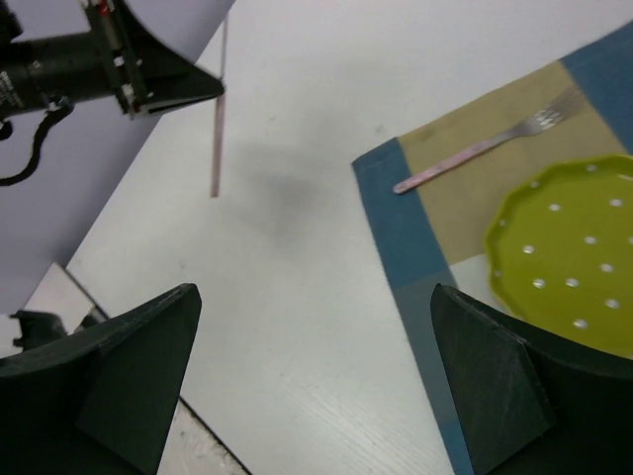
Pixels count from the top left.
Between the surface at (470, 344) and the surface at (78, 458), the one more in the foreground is the surface at (78, 458).
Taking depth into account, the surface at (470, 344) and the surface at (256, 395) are 15.8 inches apart.
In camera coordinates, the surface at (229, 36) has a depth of 30.4 inches.
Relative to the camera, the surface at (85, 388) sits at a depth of 3.0 inches.
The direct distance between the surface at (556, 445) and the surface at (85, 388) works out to 3.6 inches.
